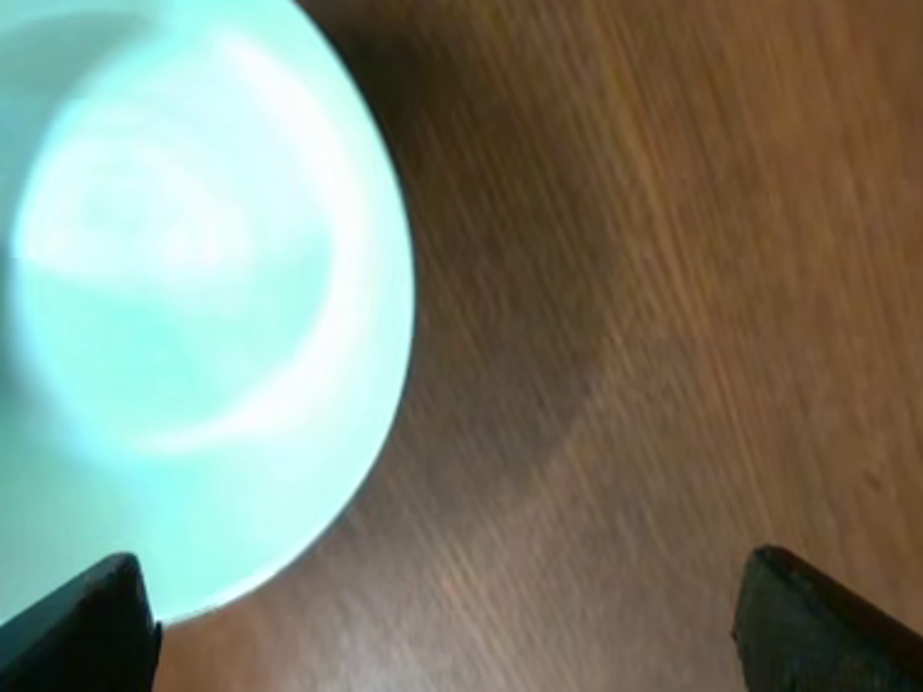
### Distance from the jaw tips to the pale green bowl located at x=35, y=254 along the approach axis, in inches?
~3.2 inches.

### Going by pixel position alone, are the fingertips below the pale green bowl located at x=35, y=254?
Yes.

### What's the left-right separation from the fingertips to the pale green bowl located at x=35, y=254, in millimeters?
84 millimeters to the left.

